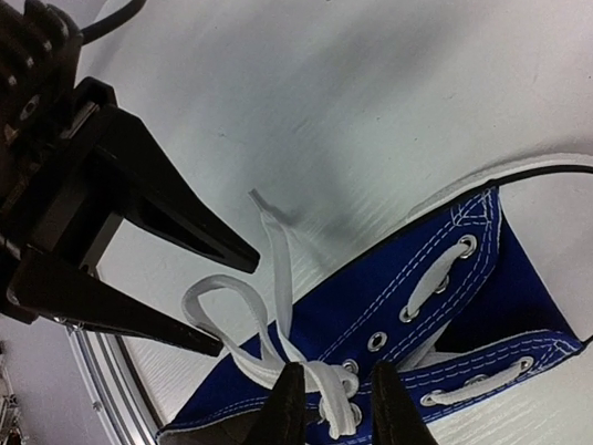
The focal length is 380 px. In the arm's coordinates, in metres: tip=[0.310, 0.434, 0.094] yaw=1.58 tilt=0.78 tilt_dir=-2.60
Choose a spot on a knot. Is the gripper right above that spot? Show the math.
Knot: at (342, 403)
Spot straight below the gripper: (400, 339)
Error right in the image ≈ -0.015 m
Error up in the image ≈ -0.021 m
Image right, in the arm's axes = (cos(yaw), sin(yaw)) = (cos(1.58), sin(1.58)) = (-0.009, 1.000)
Image up, in the arm's axes = (-sin(yaw), cos(yaw)) = (-1.000, -0.009)
Move = error right * image right + error up * image up = -0.015 * (-0.009, 1.000) + (-0.021) * (-1.000, -0.009) = (0.021, -0.015) m
Goal = tip + move = (0.310, 0.434) + (0.021, -0.015) = (0.331, 0.419) m
Distance to move = sqrt(0.021^2 + (-0.015)^2) = 0.026 m
Lined up (within 0.02 m)? 0.026 >= 0.02, so no
